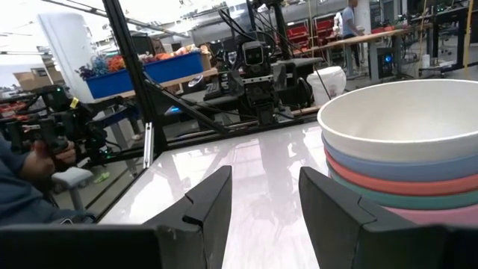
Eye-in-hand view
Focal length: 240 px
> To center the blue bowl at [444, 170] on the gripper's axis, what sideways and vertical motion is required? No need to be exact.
right: 14 cm, then down: 3 cm
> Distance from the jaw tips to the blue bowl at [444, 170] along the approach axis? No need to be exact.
about 6 cm
